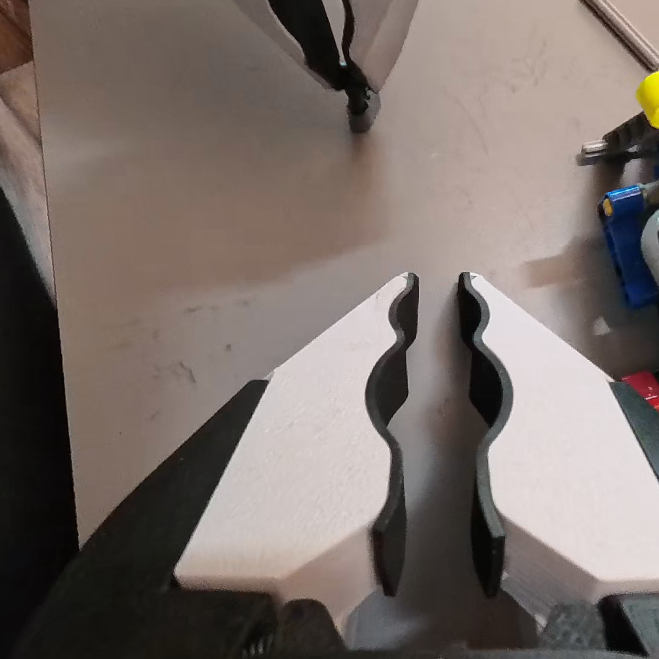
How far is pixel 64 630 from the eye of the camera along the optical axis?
2.59 inches

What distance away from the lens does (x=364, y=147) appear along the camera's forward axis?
0.556 ft

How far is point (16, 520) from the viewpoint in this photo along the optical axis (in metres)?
0.165

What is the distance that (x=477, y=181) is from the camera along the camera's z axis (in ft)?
0.519

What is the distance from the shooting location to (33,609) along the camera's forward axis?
15.9 cm

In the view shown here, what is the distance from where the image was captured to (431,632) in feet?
0.423

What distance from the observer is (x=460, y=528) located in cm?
13.3

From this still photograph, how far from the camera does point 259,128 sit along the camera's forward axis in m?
0.179

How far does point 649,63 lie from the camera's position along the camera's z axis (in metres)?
0.155
